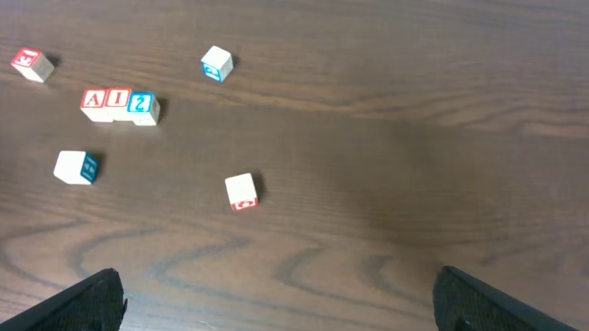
Hey, is the picture block at pixel (x=76, y=168) within 8 inches of your fingertips right now? Yes or no? No.
What's the distance from my viewpoint to the plain white block at pixel (x=240, y=185)? 14 inches.
hmm, the plain white block at pixel (x=240, y=185)... left of my hand or right? Left.
